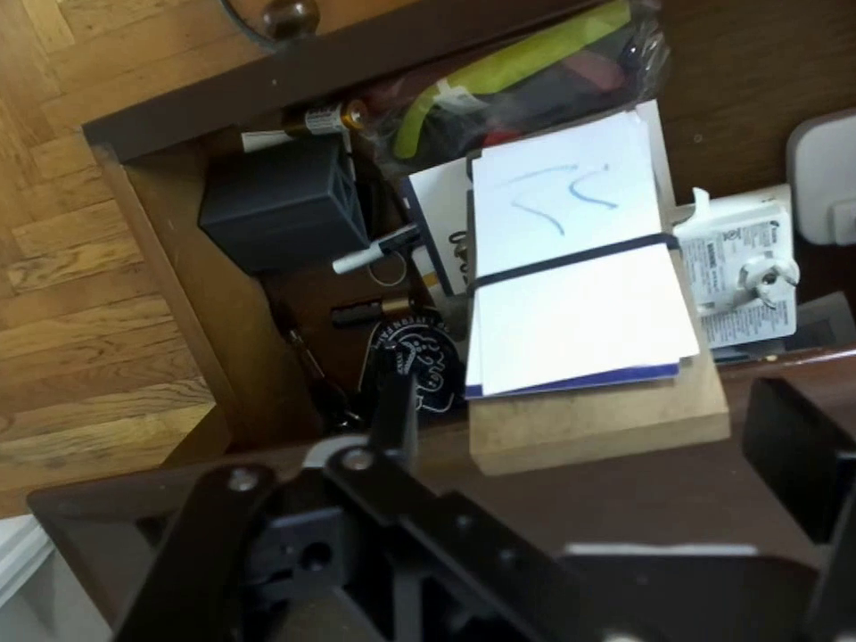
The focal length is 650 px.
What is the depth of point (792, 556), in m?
0.279
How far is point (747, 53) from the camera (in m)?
0.296
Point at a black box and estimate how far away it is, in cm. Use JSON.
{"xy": [283, 221], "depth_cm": 32.8}
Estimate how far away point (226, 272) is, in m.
0.350
